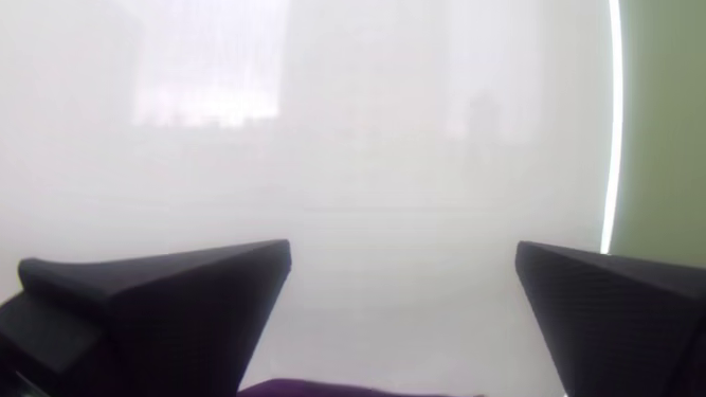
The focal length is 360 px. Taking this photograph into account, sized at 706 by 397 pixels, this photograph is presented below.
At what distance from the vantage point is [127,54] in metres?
0.371

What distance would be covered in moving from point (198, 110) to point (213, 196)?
0.340 ft

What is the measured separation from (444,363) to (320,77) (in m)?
0.446

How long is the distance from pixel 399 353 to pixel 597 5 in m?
0.657

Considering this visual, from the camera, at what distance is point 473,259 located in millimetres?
490

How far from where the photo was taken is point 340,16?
0.406 meters

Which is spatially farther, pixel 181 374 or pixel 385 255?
pixel 385 255

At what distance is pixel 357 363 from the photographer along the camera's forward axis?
19.03 inches

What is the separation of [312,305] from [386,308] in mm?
99

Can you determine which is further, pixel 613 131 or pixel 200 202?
pixel 613 131

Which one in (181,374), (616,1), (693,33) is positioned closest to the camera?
(181,374)

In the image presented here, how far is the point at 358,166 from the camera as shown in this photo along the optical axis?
0.442 m

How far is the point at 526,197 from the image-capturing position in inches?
19.22

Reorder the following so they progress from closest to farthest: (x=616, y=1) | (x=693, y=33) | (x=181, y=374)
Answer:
1. (x=181, y=374)
2. (x=693, y=33)
3. (x=616, y=1)

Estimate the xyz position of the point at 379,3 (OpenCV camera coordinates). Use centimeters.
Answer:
(2.8, -24.4, 41.0)

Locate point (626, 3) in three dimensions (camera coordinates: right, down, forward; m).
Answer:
(0.474, -0.337, 0.436)

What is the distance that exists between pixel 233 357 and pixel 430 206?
40.9cm

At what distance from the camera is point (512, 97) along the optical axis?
459mm

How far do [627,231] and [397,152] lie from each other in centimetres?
44.4

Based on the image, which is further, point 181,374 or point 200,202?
point 200,202

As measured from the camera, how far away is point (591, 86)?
478mm

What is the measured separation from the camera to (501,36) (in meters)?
0.441

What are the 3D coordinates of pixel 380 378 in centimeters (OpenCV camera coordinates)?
(3.2, 26.8, 49.3)
